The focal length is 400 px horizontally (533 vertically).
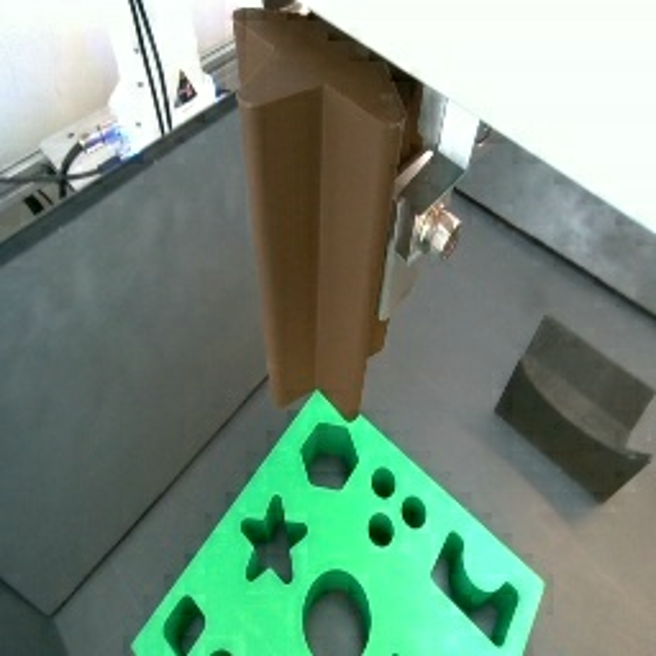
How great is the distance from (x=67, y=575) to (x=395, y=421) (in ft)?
1.088

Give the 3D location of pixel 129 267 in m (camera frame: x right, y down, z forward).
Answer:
(-0.183, -0.045, 0.382)

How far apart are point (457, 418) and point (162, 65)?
1.621 feet

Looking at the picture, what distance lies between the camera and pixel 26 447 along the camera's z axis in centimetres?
33.5

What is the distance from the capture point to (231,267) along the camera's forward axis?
43.8 cm

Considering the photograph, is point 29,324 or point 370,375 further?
point 370,375

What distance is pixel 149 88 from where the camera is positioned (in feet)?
1.729

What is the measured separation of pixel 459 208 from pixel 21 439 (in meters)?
0.578

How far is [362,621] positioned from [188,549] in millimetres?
168

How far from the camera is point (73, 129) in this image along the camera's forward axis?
2.313 ft

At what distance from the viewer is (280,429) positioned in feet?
1.433

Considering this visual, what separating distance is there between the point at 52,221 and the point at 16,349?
3.45 inches

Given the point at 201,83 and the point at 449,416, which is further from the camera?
the point at 201,83

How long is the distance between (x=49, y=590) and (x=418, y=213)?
402mm

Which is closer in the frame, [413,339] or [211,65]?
[413,339]

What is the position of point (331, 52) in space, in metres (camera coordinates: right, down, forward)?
(0.003, -0.055, 0.104)

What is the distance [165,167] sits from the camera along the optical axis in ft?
1.315

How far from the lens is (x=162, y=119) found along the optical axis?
53.6 cm

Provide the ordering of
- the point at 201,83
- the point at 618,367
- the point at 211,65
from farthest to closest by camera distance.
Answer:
the point at 211,65
the point at 201,83
the point at 618,367

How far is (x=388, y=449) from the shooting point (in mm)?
371

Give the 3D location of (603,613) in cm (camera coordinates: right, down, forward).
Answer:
(24.9, 18.6, 35.0)

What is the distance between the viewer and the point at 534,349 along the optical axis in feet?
1.541

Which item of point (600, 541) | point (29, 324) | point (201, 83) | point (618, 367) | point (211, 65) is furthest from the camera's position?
point (211, 65)
